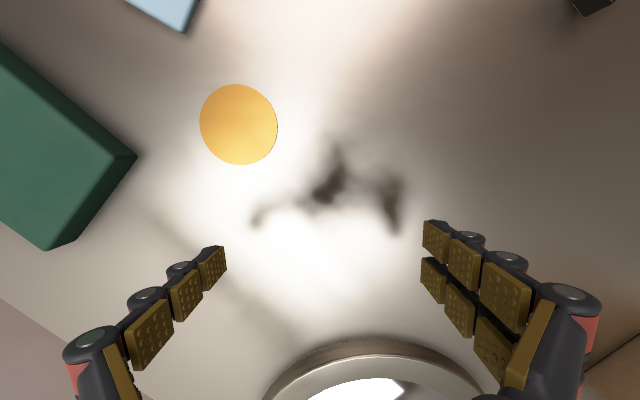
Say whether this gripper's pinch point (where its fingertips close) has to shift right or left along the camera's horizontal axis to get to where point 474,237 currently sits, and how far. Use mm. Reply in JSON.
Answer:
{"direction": "right", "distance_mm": 77}

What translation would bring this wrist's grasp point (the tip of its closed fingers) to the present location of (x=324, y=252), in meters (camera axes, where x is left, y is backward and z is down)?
(-0.002, -0.046, 0.009)

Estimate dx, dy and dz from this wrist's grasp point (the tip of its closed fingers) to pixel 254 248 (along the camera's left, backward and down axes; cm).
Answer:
(5.9, -4.6, 0.5)

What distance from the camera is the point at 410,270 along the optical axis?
0.214 meters

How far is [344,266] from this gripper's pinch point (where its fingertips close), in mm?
57

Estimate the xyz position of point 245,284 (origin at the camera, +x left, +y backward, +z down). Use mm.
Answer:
(67, -219, 76)

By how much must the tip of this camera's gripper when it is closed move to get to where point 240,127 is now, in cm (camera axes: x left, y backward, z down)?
(6.3, -2.2, -9.3)

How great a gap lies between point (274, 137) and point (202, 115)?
57 millimetres

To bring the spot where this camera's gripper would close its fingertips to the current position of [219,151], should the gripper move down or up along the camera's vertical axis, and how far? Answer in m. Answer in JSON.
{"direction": "up", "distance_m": 0.075}

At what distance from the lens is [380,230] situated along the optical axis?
8.12 inches

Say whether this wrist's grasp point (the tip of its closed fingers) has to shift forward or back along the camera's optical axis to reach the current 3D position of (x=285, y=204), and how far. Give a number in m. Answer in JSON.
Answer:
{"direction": "forward", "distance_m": 0.037}

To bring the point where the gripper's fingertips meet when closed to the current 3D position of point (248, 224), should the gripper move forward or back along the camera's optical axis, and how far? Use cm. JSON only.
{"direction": "forward", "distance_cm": 4.2}

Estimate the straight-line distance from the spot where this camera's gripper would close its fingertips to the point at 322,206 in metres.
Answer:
0.049

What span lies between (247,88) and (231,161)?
0.184 feet

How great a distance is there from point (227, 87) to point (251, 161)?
0.185 feet

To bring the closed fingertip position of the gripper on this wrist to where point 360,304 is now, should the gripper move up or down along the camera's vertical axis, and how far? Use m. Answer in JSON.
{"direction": "down", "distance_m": 0.059}

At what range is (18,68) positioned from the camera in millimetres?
168

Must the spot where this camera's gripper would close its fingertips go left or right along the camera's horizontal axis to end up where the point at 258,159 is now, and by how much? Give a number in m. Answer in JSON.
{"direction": "left", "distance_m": 0.051}

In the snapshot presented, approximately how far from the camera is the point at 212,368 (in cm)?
23.9

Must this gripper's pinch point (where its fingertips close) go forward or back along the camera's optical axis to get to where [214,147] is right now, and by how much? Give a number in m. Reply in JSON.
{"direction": "forward", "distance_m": 0.025}
